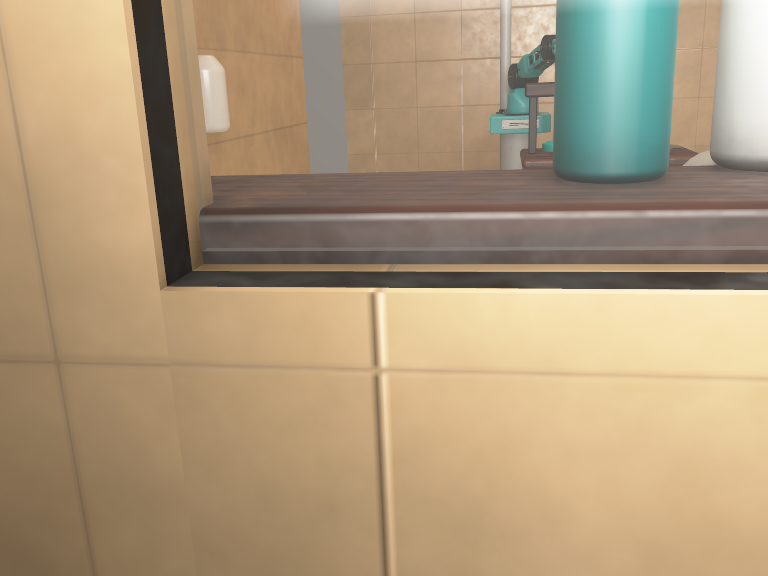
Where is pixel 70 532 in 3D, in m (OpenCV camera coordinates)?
(-0.228, 0.178, 0.529)

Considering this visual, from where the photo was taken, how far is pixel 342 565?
0.50m

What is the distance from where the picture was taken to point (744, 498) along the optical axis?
43.9 centimetres

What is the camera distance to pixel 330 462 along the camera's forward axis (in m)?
0.48

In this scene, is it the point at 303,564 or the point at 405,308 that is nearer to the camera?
the point at 405,308

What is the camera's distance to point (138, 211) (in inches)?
17.76

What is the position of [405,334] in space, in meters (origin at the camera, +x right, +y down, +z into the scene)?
(0.013, 0.028, 0.445)

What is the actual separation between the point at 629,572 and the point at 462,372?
0.17 m

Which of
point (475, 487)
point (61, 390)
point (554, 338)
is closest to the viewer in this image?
point (554, 338)

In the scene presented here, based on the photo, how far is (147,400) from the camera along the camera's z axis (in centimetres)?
48.8

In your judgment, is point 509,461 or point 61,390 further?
point 61,390

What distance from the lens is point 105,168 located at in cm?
44.7

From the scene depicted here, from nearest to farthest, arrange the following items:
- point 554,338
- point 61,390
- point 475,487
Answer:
point 554,338
point 475,487
point 61,390

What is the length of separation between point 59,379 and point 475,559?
30.5cm

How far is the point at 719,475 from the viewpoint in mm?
438

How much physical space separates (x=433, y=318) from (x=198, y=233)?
19.1 cm

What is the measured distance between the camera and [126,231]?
1.497 ft

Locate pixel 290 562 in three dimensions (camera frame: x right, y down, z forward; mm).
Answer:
(-65, 191, 505)

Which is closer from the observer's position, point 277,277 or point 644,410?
point 644,410

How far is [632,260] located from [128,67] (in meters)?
0.34

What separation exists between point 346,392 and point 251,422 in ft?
0.23

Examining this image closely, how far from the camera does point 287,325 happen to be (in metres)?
0.46

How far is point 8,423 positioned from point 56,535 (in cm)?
9.2
